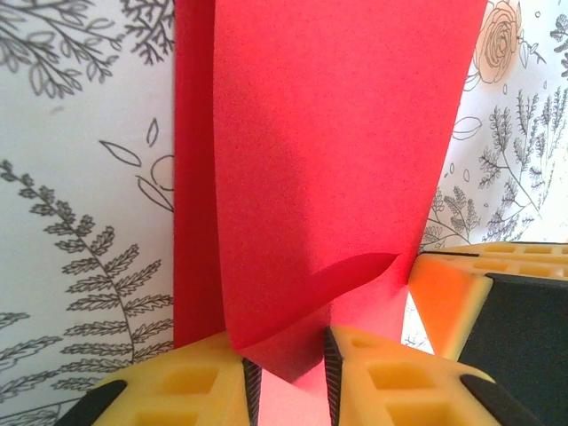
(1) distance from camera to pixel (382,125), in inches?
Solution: 3.9 in from the camera.
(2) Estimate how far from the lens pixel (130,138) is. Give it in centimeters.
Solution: I'd say 6.3 cm.
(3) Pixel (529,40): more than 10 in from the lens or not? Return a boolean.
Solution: false
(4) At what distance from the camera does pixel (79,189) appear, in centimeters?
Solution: It's about 6.1 cm away.
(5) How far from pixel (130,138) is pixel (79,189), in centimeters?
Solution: I'd say 1.3 cm.
